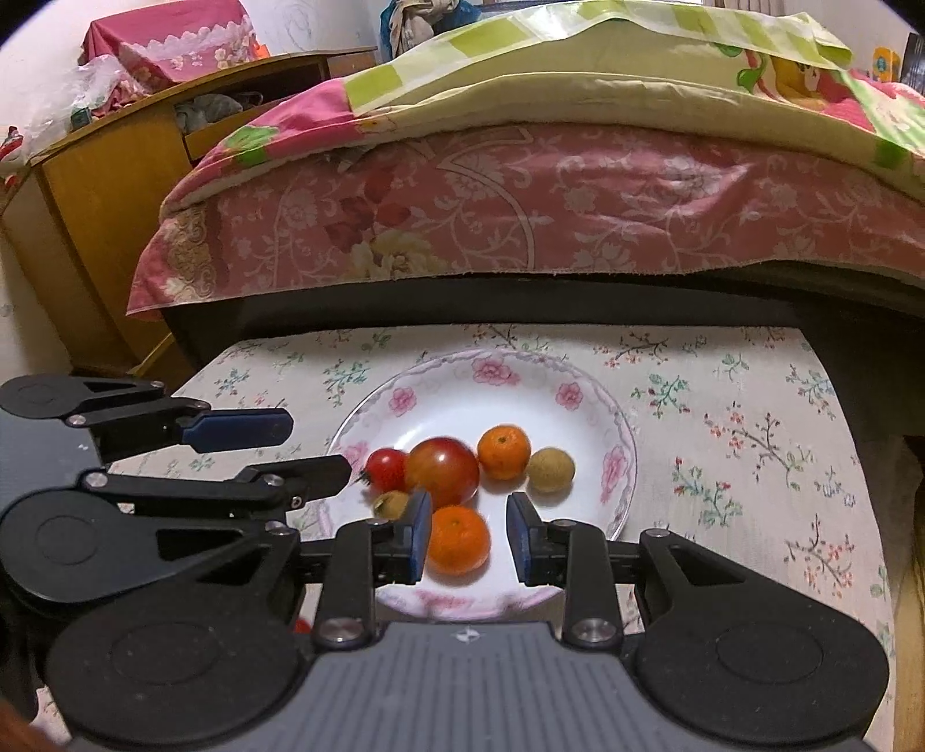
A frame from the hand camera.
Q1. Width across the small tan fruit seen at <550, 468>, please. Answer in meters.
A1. approx. 0.026 m

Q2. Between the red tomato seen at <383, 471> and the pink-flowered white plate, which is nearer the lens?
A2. the red tomato

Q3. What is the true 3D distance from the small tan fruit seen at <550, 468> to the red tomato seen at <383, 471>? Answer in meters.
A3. approx. 0.092 m

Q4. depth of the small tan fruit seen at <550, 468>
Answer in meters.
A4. approx. 0.222 m

